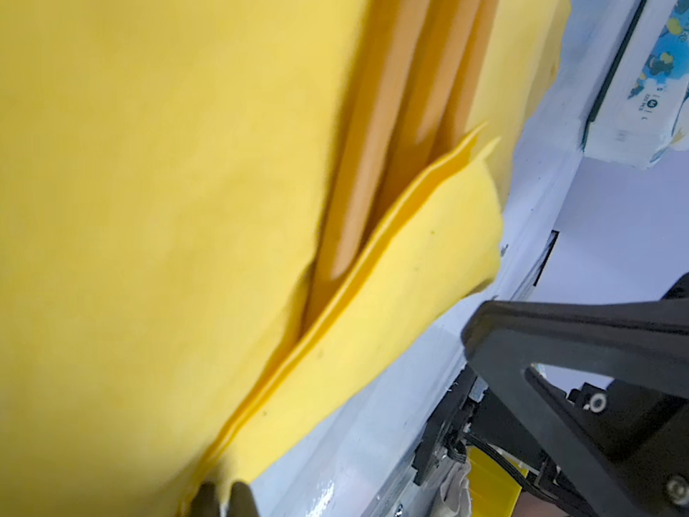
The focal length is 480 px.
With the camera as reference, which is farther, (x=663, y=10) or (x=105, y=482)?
(x=663, y=10)

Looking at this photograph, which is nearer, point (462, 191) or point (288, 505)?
point (462, 191)

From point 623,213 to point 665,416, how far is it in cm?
54.7

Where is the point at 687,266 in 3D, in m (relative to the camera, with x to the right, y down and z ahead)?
(0.369, 0.005, 0.654)

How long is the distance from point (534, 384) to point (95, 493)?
0.431 ft

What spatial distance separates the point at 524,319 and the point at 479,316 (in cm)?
1.2

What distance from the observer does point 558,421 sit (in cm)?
16.2

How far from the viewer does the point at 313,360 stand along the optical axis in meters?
0.10

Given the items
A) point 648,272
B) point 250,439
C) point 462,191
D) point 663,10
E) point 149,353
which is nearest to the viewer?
point 149,353

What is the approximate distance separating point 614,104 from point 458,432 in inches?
11.08

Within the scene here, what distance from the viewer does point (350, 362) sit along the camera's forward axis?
0.375 ft

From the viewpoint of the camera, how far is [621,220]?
66.8 cm

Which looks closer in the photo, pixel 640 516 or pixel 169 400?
pixel 169 400

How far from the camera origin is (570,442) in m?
0.16

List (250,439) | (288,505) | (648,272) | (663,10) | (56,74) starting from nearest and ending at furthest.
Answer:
(56,74) → (250,439) → (288,505) → (663,10) → (648,272)

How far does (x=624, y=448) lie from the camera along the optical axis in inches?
6.94

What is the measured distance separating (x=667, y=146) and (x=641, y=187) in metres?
0.20

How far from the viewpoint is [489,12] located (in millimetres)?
89

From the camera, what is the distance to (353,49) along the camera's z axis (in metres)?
0.07

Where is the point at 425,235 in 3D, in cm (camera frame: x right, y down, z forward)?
(1.5, -0.5, 10.9)

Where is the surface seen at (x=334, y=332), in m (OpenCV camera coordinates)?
(-0.003, 0.013, 0.098)

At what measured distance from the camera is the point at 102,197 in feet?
0.14
